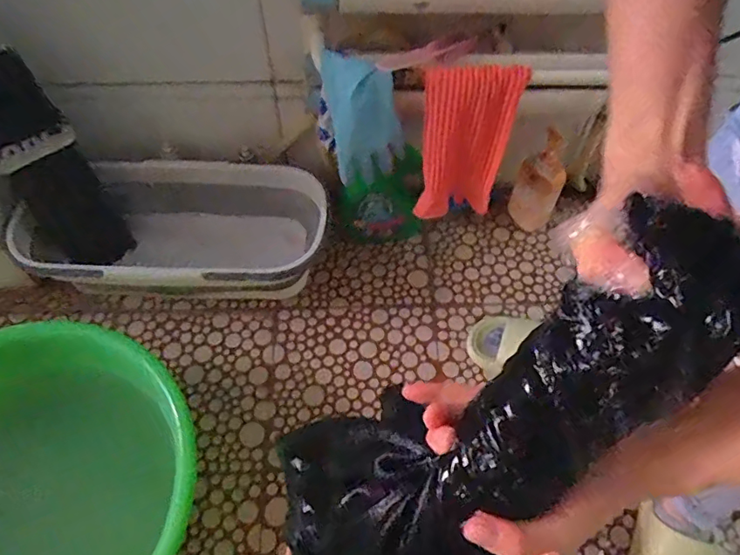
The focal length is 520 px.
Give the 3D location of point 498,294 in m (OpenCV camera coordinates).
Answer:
(0.259, 0.034, 1.057)

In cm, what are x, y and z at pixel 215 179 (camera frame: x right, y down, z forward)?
(-29.8, -19.0, 101.3)

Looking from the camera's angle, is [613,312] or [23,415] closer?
[613,312]

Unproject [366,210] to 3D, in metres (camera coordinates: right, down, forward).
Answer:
(-0.008, -0.137, 1.078)

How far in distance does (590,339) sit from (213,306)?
2.896ft

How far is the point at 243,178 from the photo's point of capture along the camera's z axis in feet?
3.368

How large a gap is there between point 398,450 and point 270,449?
0.644 meters

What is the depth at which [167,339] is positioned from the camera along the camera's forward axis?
38.68 inches

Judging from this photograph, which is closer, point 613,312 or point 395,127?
point 613,312

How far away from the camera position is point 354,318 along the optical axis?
1.028 m

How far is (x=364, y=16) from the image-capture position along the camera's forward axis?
0.782 m

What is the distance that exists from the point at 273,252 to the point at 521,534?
2.978 ft

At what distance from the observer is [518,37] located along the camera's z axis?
2.779 feet

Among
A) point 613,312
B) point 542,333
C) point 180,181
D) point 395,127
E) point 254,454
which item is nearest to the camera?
point 613,312

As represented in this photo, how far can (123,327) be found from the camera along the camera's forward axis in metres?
0.994

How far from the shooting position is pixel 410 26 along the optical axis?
819mm

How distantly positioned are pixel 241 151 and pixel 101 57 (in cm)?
27.7

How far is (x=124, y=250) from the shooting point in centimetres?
102.9

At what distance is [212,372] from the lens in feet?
3.145

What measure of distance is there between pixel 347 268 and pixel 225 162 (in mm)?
316

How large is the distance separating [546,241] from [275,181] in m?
0.586

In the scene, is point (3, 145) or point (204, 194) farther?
point (204, 194)

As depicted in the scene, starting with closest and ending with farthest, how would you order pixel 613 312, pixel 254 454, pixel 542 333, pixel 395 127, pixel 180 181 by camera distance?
pixel 613 312 < pixel 542 333 < pixel 395 127 < pixel 254 454 < pixel 180 181
